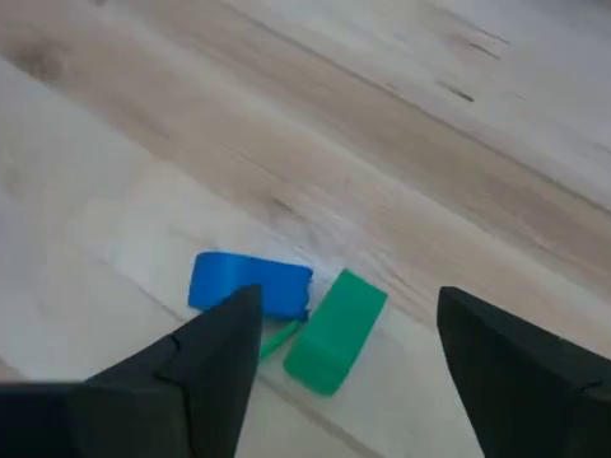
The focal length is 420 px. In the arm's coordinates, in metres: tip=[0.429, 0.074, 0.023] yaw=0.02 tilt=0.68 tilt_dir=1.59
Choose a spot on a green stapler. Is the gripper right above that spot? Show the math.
Green stapler: pixel (335, 330)
Spot straight below the gripper: (347, 310)
Error right in the picture: about -0.004 m
Error up in the picture: about -0.007 m
Picture right, in the arm's axes = (cos(yaw), sin(yaw)) = (cos(0.02), sin(0.02)) = (1.000, 0.020)
Picture up, in the arm's axes = (-sin(yaw), cos(yaw)) = (-0.020, 1.000)
Move = error right * picture right + error up * picture up = -0.004 * (1.000, 0.020) + (-0.007) * (-0.020, 1.000) = (-0.004, -0.007) m
Target = tip + move = (0.429, 0.074) + (-0.004, -0.007) = (0.425, 0.067) m
Distance to move = sqrt((-0.004)^2 + (-0.007)^2) = 0.008 m
Lined up (within 0.02 m)? 0.008 < 0.02, so yes
